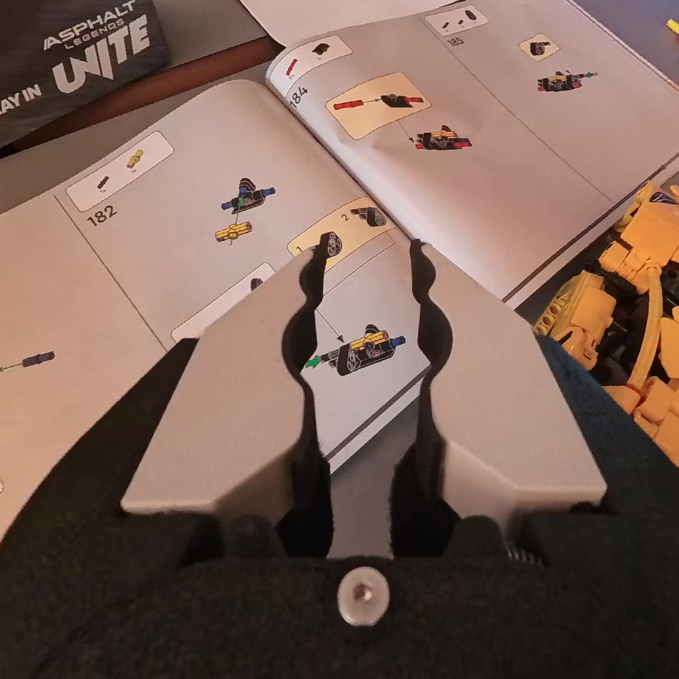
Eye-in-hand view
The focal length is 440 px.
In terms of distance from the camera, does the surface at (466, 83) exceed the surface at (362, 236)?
yep

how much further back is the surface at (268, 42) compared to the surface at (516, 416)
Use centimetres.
19.3 centimetres

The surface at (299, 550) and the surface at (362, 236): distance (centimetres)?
13.8 centimetres

